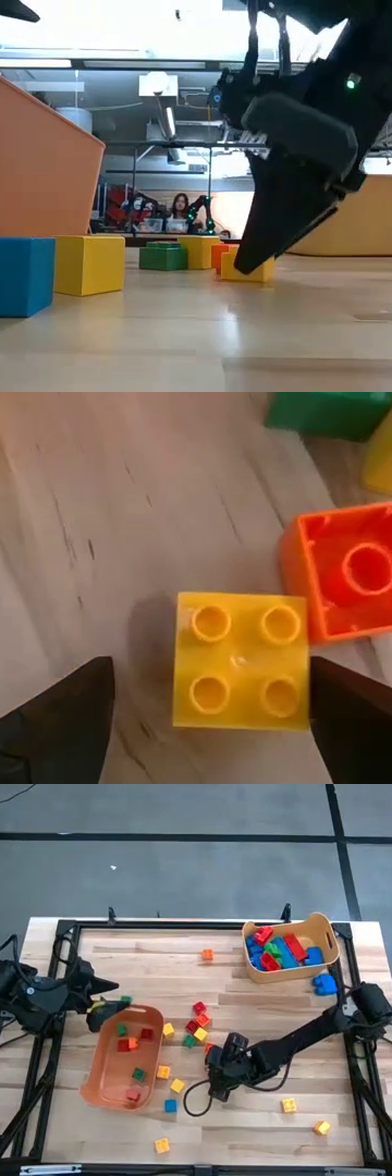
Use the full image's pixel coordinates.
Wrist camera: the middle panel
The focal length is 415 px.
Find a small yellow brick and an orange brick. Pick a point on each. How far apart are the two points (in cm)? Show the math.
Small yellow brick: at (243, 678), depth ≈ 9.7 cm
Orange brick: at (368, 570), depth ≈ 10.6 cm
Offset in the image plane ≈ 4.2 cm
Depth offset = 10.6 − 9.7 = 0.9 cm
Total distance = √(offset in the image plane² + depth offset²) = √(4.2² + 0.9²) = 4.3 cm
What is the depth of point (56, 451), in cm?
12.8
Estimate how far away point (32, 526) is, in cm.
12.3
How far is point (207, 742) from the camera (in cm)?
11.2
